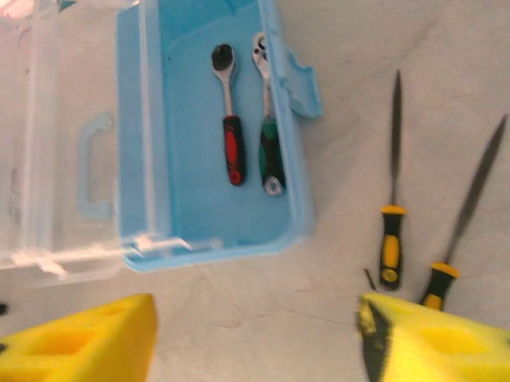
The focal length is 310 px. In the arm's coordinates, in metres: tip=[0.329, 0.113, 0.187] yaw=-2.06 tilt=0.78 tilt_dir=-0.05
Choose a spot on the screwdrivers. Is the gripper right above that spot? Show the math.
Screwdrivers: at (390, 247)
Spot straight below the gripper: (340, 280)
Offset right in the image ≈ 0.038 m
Offset up in the image ≈ 0.024 m
Image right, in the arm's axes = (cos(yaw), sin(yaw)) = (cos(-2.06), sin(-2.06)) = (-0.470, -0.883)
Image up, in the arm's axes = (-sin(yaw), cos(yaw)) = (0.883, -0.470)
Move = offset right × image right + offset up × image up = 0.038 × (-0.470, -0.883) + 0.024 × (0.883, -0.470) = (0.003, -0.045) m
Goal = tip + move = (0.329, 0.113) + (0.003, -0.045) = (0.332, 0.068) m
Length of the move = √(0.003² + (-0.045)²) = 0.045 m
Lined up (within 0.02 m)? 0.045 ≥ 0.02, so no
